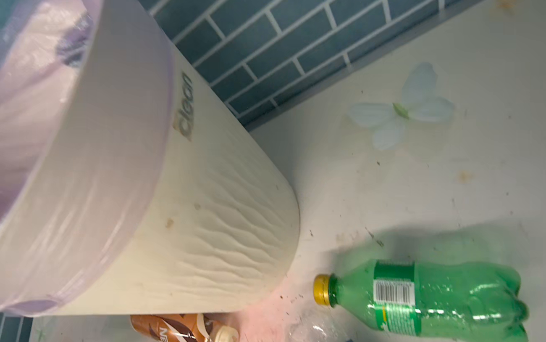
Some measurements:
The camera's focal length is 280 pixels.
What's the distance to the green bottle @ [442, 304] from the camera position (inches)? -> 9.2 in.
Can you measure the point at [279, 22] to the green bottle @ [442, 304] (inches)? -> 13.7 in.
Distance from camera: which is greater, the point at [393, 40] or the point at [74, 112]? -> The point at [393, 40].
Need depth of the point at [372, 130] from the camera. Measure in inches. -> 15.4 in.
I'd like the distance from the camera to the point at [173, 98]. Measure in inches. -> 7.4 in.
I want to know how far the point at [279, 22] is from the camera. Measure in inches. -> 15.7 in.
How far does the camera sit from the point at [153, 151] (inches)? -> 6.6 in.
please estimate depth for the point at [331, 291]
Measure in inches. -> 11.5 in.
